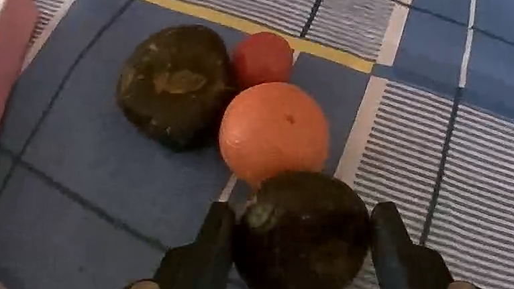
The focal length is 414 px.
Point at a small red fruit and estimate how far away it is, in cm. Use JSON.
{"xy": [262, 58], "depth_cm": 16.6}
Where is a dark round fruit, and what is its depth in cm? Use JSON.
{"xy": [304, 252], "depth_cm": 11.1}
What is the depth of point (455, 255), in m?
0.144
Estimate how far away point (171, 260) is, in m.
0.088
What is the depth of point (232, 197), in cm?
15.6
